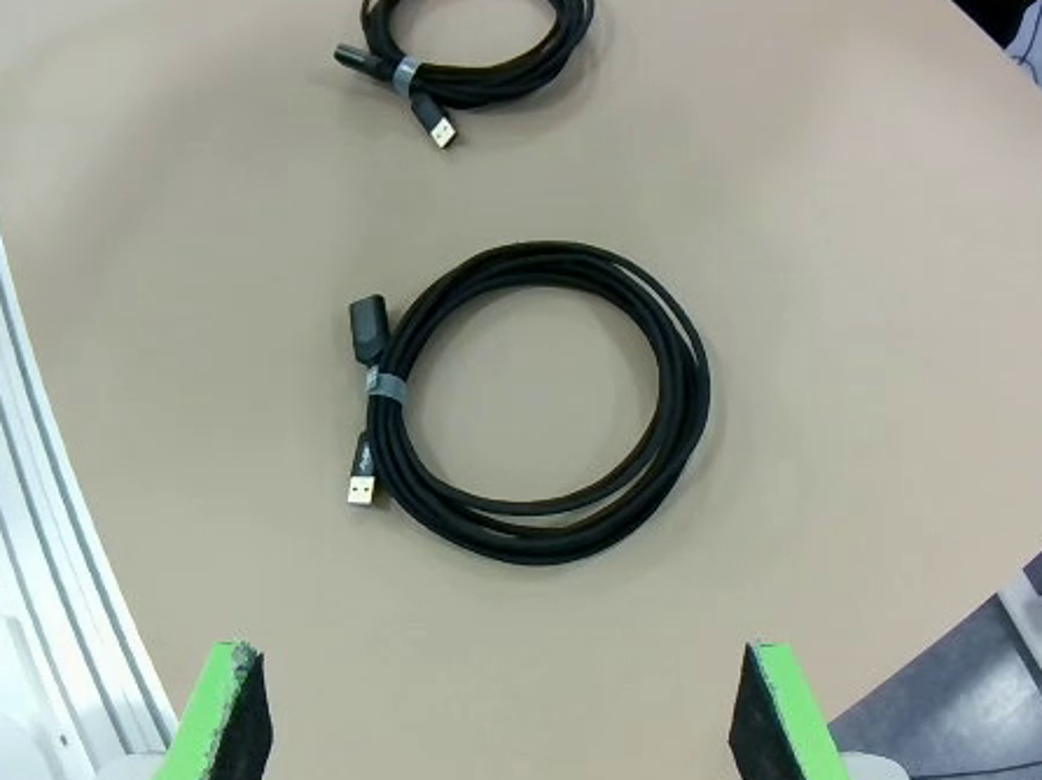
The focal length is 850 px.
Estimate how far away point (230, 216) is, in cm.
43.8
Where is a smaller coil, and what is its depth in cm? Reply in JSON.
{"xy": [473, 19], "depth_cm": 46.1}
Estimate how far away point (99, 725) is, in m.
0.512
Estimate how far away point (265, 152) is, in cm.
44.9
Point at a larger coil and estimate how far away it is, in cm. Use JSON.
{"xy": [533, 407], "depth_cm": 38.7}
